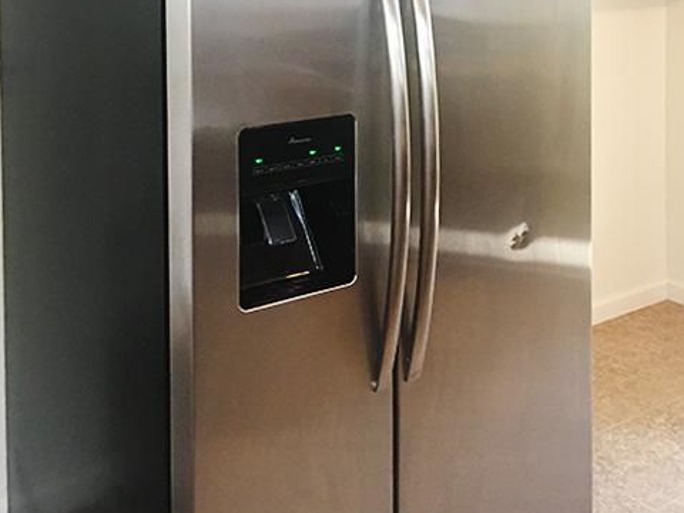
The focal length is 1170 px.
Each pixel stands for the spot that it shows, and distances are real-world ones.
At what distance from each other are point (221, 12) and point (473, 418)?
3.11ft

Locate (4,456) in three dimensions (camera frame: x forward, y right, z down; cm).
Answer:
(265, -76, 45)

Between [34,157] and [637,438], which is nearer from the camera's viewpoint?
[34,157]

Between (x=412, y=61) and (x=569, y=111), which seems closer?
(x=412, y=61)

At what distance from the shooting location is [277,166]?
6.11 feet

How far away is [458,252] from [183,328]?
0.57 meters

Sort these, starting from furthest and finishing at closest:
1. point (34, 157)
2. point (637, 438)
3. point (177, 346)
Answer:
1. point (637, 438)
2. point (34, 157)
3. point (177, 346)

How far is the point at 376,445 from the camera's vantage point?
208 centimetres

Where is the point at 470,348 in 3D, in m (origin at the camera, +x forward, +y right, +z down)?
(2.21, 0.24, 0.17)

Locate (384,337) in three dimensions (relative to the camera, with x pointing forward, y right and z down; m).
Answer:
(2.03, 0.07, 0.14)

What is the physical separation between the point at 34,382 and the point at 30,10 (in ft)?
2.46

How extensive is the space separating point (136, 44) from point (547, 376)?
1.09 meters

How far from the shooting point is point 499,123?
2.16 m

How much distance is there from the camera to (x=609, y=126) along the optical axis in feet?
13.5

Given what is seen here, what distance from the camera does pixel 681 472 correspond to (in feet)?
9.88

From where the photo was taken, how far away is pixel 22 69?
2270 millimetres

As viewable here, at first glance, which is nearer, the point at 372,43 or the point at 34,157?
the point at 372,43

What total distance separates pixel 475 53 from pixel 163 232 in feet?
2.20

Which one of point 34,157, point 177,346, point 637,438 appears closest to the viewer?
point 177,346

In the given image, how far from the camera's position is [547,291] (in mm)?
2336

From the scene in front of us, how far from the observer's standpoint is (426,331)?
2071 mm

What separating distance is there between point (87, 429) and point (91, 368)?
121 mm

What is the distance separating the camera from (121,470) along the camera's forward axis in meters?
2.05
